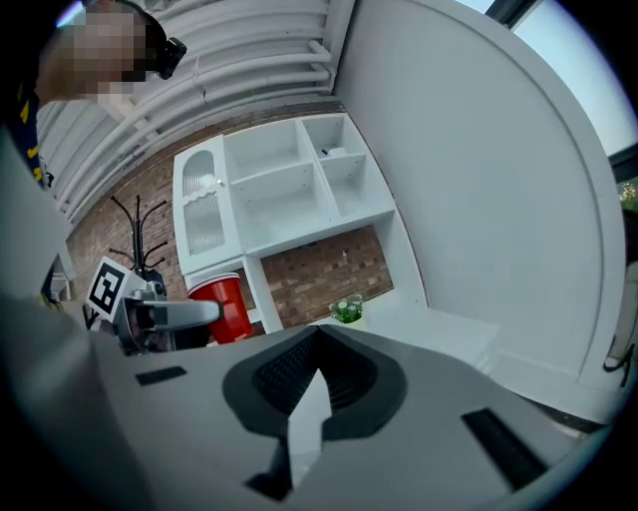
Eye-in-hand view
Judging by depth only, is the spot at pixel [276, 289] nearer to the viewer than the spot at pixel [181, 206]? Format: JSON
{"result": false}

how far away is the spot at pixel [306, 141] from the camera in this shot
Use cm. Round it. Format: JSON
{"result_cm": 64}

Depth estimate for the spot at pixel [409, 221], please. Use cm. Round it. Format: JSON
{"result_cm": 96}

